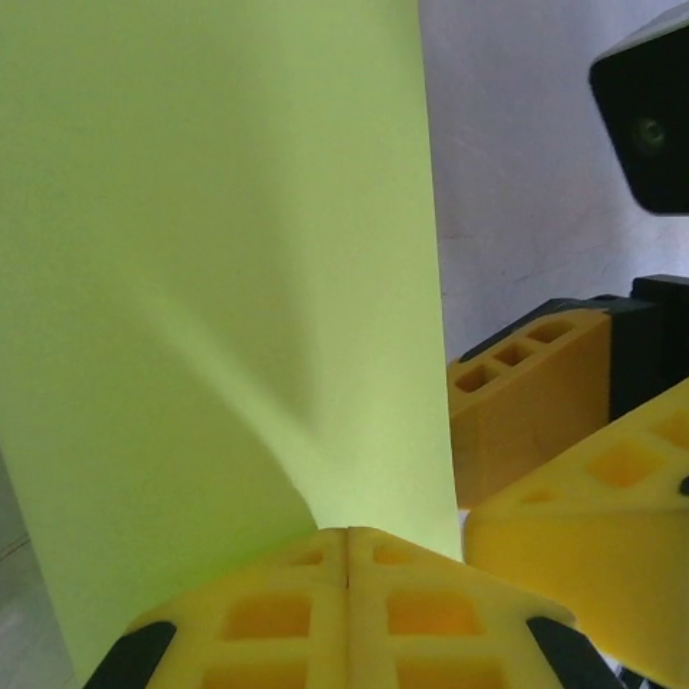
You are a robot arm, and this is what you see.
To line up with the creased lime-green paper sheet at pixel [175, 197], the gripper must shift left.
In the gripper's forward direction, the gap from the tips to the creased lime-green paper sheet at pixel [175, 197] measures 0.013 m.
